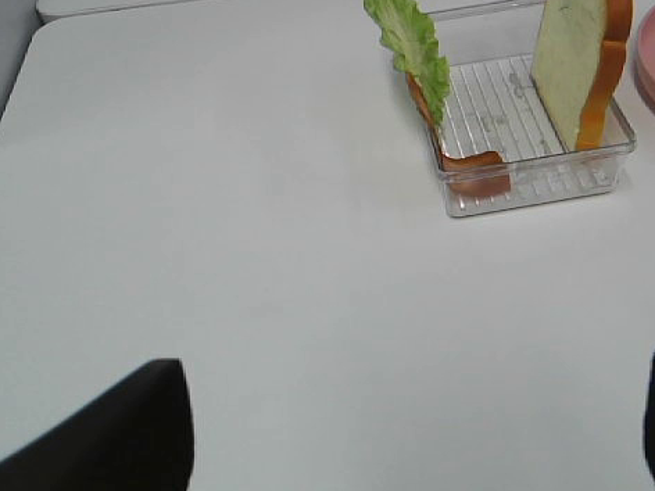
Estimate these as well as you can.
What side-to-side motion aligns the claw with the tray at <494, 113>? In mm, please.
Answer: right by 71
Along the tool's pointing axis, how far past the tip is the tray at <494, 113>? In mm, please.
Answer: 442
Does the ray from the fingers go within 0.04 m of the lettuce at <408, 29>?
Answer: yep
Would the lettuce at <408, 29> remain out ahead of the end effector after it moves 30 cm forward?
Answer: yep
